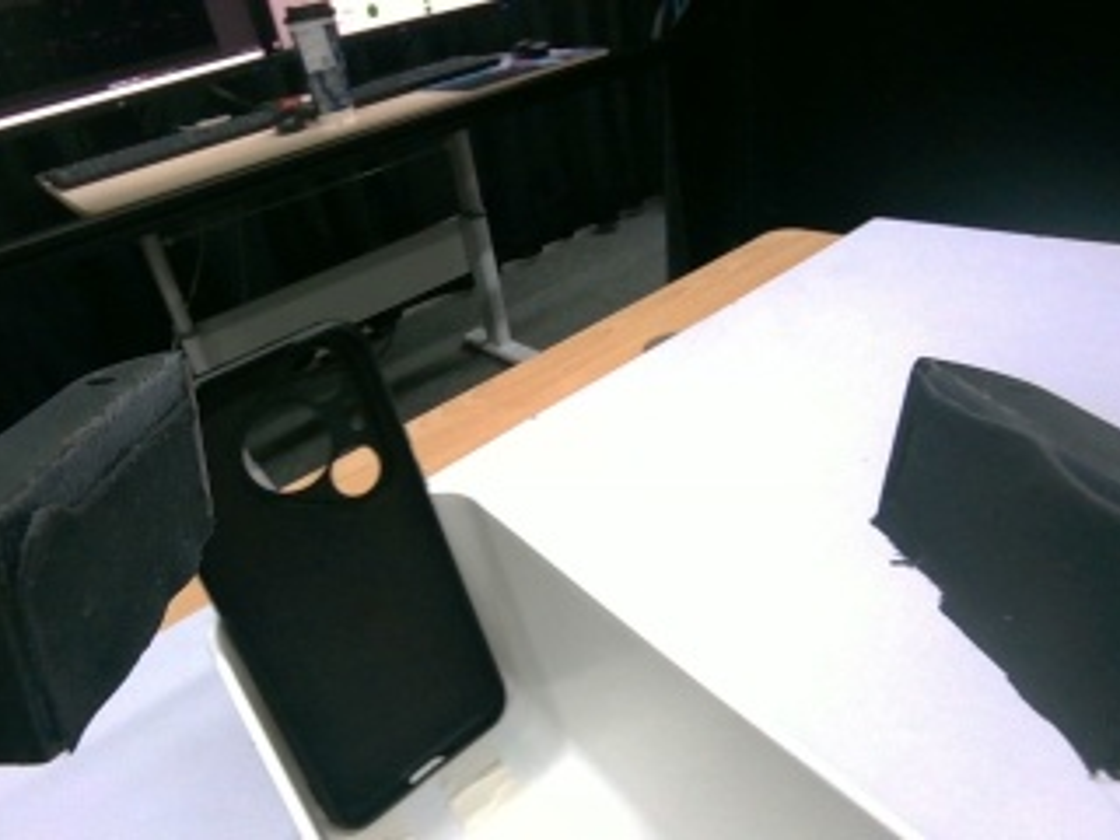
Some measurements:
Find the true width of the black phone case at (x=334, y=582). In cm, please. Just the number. 7.5
